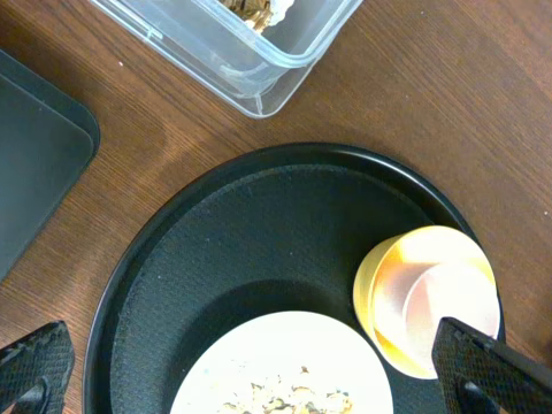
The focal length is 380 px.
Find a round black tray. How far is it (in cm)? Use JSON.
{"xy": [248, 251], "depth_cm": 30.6}
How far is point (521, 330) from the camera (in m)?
0.381
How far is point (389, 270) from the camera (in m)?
0.283
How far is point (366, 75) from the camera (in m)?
0.344
